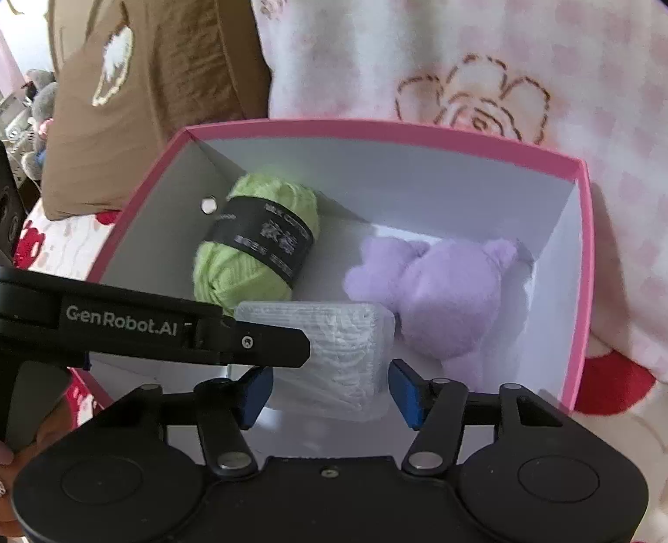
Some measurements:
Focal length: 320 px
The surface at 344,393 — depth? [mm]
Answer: Around 115 millimeters.
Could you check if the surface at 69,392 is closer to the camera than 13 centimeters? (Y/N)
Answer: N.
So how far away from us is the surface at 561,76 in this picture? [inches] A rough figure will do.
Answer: Around 4 inches.
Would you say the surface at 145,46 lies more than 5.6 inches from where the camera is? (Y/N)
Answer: Y.
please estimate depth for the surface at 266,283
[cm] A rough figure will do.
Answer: Around 21 centimeters.
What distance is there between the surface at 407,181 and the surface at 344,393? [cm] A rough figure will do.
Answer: Around 14 centimeters.
